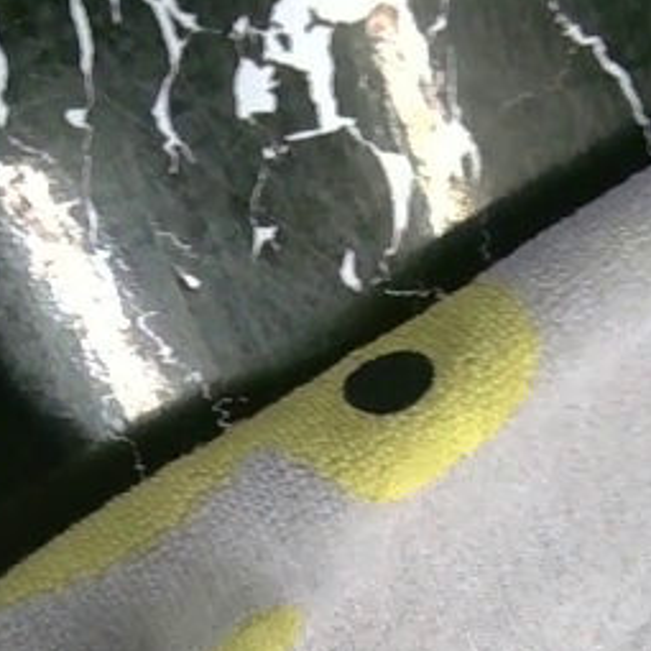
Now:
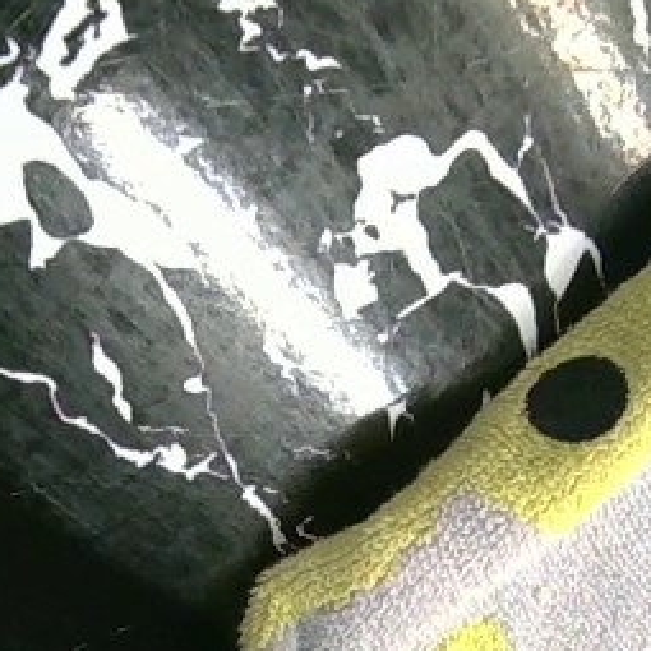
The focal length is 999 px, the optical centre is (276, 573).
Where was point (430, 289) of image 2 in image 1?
[323, 124]
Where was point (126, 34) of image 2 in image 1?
out of view
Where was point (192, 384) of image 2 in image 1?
[75, 116]
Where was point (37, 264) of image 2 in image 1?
out of view
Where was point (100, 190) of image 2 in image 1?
out of view
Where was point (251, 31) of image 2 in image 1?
out of view
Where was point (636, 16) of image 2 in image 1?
out of view
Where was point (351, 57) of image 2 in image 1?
out of view
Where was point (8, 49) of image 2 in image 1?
out of view
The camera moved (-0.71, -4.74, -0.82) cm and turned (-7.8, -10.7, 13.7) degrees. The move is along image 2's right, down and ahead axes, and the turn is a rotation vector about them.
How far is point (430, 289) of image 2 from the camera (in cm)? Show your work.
In image 1: (323, 124)
Lens distortion: small
Without the rotation = (323, 124) rotated by (7.8, 10.7, -13.7) degrees = (386, -81)
Parallax in y = -81 - 289 = -370 px
Pixels from centre = -81 - 573 = -654 px
Depth = (focal length · move down - pixels from centre · move ahead) / parallax = (999 · (-4.74) - (-654) · (-0.82)) / (-370) = (-4735.26 - 536.28) / (-370) = -5271.54 / (-370) = 14.2 cm
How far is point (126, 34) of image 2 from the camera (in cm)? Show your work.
In image 1: out of view, so can't triangulate
Depth ≈ 11.4 cm
